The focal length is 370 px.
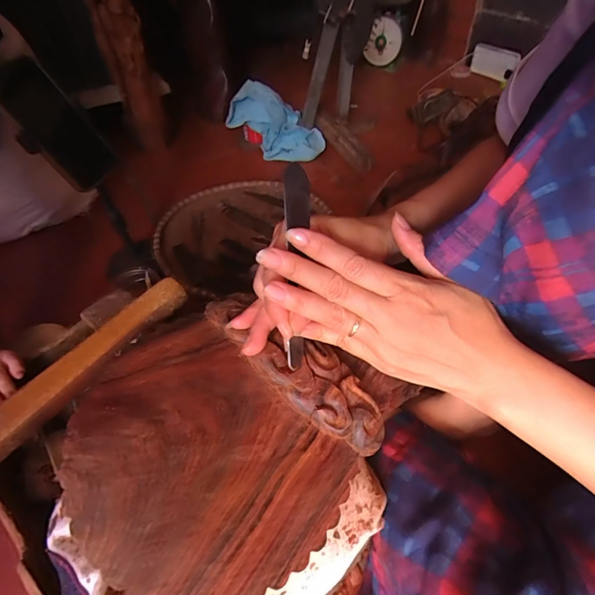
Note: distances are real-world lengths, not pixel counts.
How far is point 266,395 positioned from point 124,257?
20.59 inches

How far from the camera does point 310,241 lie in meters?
0.228

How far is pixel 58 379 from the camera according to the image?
14.63 inches

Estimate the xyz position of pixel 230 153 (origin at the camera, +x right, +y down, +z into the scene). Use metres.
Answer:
(-0.174, -0.372, 0.970)

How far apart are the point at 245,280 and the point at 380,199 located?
261 mm

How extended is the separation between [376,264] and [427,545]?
21.6cm

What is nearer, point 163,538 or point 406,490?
point 163,538

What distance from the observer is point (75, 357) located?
38.4 cm

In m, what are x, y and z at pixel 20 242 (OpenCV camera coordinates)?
(-0.565, -0.113, 0.762)

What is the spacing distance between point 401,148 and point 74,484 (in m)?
0.928

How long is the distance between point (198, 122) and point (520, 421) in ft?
3.682

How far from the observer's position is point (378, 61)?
120.0 cm

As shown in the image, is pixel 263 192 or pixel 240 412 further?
pixel 263 192

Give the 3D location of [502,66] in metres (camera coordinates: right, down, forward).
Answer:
(0.622, -0.701, 1.134)

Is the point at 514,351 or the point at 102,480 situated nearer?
the point at 102,480

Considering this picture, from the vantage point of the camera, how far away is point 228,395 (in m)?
0.248

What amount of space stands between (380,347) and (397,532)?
6.30 inches

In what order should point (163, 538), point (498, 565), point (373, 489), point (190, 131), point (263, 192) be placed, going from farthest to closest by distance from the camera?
point (190, 131) → point (263, 192) → point (373, 489) → point (498, 565) → point (163, 538)

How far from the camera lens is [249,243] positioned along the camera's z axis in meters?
0.734

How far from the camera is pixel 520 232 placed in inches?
9.76

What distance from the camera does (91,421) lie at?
0.731 ft

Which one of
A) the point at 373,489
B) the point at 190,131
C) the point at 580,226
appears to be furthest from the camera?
the point at 190,131

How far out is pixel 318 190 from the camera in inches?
32.10
